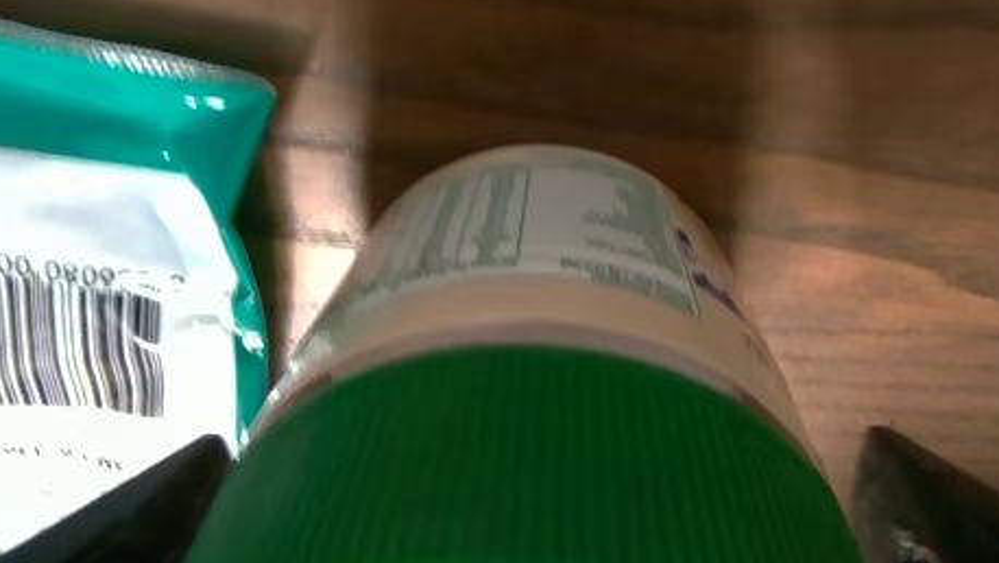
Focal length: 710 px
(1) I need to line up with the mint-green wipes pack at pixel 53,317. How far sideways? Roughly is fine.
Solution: left 0.08 m
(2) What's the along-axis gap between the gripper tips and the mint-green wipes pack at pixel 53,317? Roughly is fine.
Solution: ~0.03 m
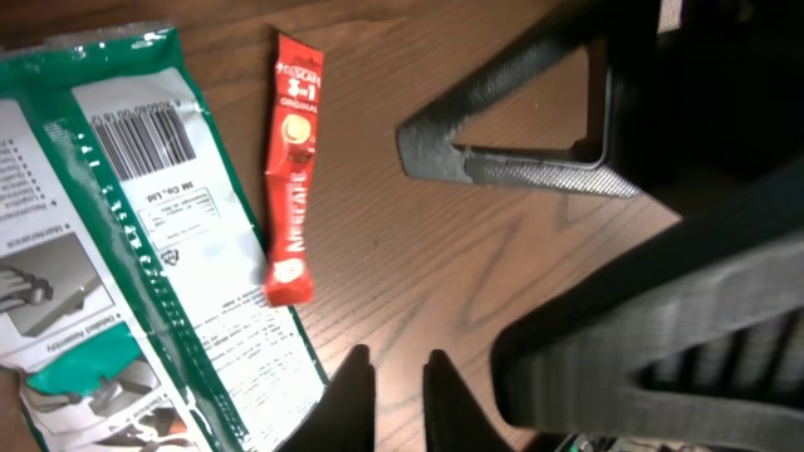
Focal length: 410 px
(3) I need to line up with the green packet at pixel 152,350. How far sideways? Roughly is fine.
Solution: left 0.13 m
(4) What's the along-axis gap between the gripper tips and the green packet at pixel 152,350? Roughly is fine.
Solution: ~0.08 m
